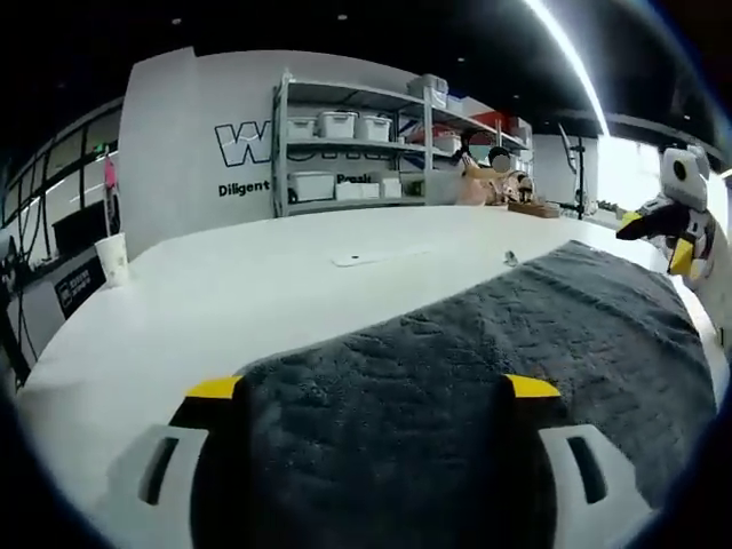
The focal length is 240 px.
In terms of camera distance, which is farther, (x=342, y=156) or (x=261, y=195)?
(x=342, y=156)

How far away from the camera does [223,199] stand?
6.546ft

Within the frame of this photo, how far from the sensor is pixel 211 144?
1.73m

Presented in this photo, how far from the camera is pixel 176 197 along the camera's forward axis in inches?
66.16

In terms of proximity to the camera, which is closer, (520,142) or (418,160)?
(418,160)

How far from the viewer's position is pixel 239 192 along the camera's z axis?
206.5 centimetres

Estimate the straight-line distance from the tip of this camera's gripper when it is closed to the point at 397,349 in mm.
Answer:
26

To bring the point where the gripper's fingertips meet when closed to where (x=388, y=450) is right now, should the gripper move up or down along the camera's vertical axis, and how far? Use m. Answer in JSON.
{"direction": "down", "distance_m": 0.020}

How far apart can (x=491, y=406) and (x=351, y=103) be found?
2896 millimetres

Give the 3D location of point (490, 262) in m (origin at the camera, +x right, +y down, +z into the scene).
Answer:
(0.166, -0.016, 0.309)

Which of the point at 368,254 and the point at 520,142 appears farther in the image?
the point at 520,142

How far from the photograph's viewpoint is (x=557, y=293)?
0.20m

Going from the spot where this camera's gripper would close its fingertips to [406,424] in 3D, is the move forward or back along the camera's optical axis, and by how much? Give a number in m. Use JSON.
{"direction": "back", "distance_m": 0.034}

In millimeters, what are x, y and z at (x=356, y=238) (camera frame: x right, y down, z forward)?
(-27, -66, 449)

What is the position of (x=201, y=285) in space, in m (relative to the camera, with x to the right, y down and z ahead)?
(-0.211, 0.015, 0.249)

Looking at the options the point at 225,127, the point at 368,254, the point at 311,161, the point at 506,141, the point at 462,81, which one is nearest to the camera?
the point at 368,254

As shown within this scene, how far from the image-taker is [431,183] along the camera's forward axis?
1.68 m

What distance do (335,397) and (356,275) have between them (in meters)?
0.18

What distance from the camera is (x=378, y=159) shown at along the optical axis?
274.2 cm

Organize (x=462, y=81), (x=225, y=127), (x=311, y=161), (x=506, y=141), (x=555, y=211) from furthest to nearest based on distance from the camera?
(x=506, y=141)
(x=462, y=81)
(x=311, y=161)
(x=225, y=127)
(x=555, y=211)

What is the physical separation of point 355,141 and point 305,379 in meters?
2.15

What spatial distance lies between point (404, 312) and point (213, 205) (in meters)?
2.46

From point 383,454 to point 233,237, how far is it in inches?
23.16

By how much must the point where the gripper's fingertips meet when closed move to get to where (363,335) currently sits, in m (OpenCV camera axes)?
(-0.003, -0.010, 0.031)

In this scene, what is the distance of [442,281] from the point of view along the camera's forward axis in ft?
0.82

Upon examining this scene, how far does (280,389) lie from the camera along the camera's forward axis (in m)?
0.11

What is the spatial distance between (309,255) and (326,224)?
27.4cm
